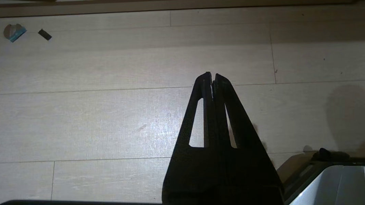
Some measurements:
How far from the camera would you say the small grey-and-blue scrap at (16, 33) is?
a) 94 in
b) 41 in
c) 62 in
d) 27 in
d) 27 in
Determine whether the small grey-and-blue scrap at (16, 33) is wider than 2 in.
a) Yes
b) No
a) Yes
